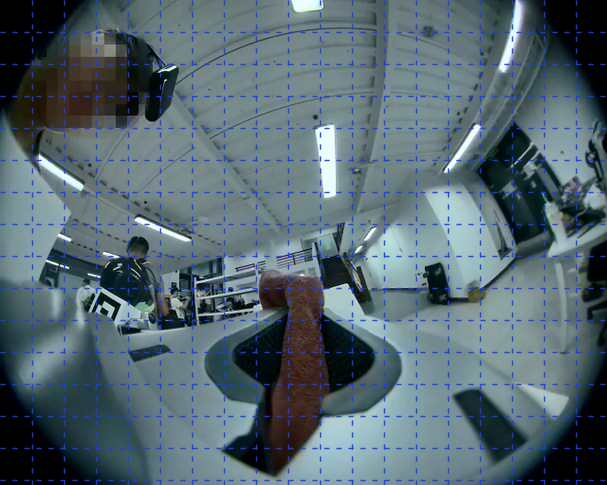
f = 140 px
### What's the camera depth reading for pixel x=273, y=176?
Close to 2.18 m.

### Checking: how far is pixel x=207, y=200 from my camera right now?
Somewhere near 2.25 m.

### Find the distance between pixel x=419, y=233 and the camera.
That's 2.84 m.

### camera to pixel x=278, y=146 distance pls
Maybe 1.70 m.

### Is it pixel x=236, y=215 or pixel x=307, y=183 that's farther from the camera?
That would be pixel x=236, y=215.

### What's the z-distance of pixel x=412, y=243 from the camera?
Roughly 3.22 m.

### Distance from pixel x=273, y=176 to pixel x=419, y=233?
It's about 3.40 m.

